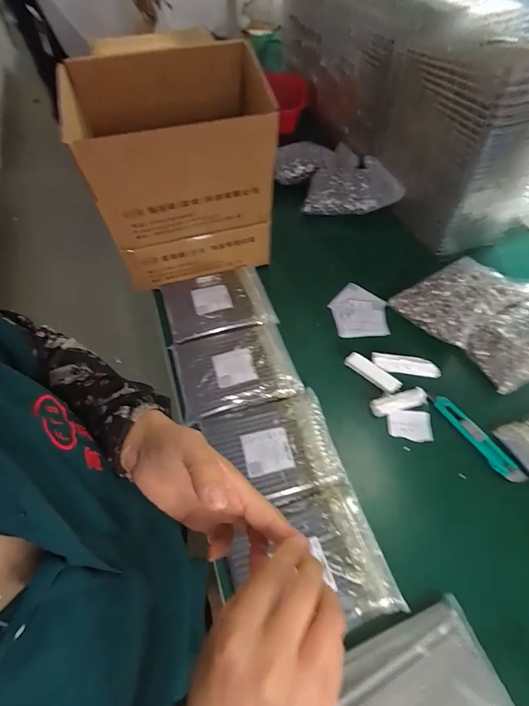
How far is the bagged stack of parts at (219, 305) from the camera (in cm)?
66.9
